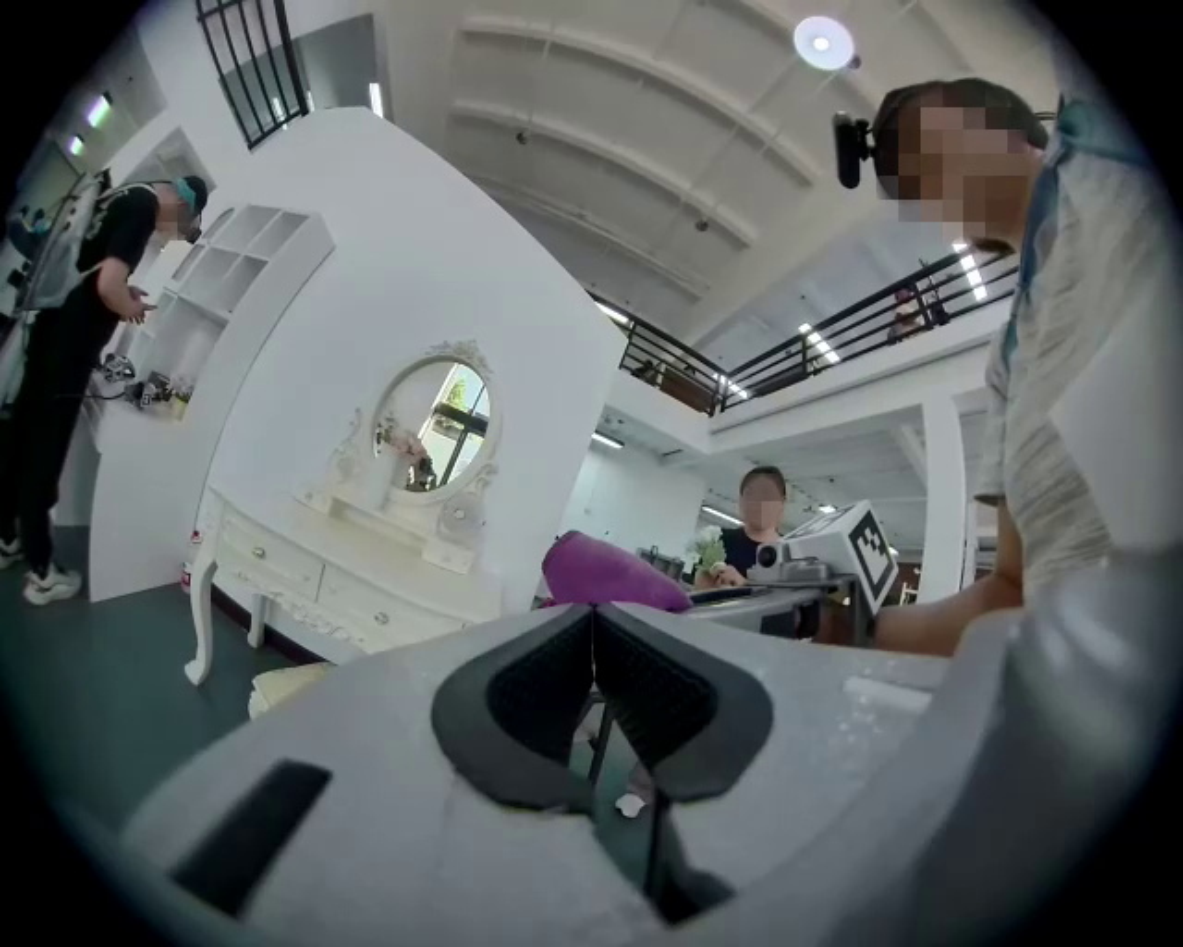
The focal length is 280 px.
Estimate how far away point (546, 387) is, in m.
1.187
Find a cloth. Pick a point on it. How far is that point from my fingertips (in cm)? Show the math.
Where the fingertips would meet: pixel (610, 596), depth ~ 11.0 cm
Cloth: pixel (585, 570), depth ~ 14.3 cm
Forward = object depth - fingertip depth = 14.3 - 11.0 = 3.3 cm
Right of the fingertips ~ -1.1 cm
Down from the fingertips ~ 0.1 cm
Total distance = sqrt(forward**2 + right**2 + down**2) = sqrt(3.3**2 + (-1.1)**2 + 0.1**2) = 3.5 cm
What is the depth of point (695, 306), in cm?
488.7
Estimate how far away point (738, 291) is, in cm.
377.6
